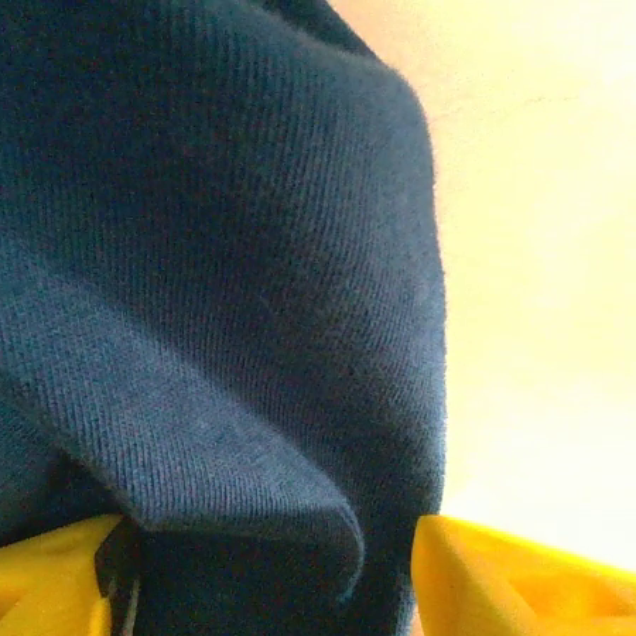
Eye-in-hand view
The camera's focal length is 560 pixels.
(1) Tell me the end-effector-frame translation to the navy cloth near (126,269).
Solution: Go 23 mm to the left, 44 mm up and 14 mm forward.
